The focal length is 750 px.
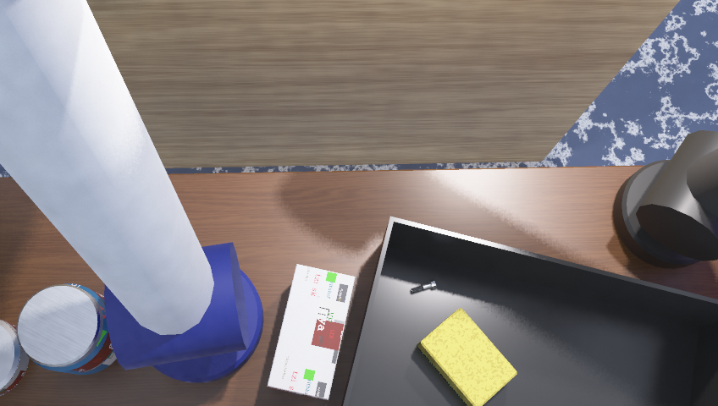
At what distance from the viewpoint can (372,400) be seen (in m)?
0.82

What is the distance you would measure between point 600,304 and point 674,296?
0.363 ft

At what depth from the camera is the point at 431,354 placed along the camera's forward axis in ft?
2.62

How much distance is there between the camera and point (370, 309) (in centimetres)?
73.1

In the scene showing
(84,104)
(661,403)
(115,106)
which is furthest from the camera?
(661,403)

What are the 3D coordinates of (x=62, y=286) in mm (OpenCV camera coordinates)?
(-295, 83, 746)

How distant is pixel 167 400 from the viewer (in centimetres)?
81.5

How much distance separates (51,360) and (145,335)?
0.13 meters

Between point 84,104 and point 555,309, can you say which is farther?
point 555,309

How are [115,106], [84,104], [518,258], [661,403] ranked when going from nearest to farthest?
[84,104], [115,106], [518,258], [661,403]

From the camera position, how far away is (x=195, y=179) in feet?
2.90

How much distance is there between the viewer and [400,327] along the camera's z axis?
2.768 feet

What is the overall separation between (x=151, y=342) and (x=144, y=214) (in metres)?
0.23

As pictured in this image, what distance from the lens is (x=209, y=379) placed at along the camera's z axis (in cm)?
79.2

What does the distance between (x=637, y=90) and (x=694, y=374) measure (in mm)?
1076

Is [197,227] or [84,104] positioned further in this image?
[197,227]

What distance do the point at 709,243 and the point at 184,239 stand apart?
532 mm

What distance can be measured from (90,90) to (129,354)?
1.210 feet

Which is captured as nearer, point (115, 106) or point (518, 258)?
point (115, 106)

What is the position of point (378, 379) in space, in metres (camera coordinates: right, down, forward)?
(0.021, 0.195, 0.827)

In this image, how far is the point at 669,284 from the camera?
87.3 centimetres

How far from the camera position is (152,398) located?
0.81 meters

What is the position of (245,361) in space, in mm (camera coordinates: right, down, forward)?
(-124, 172, 814)
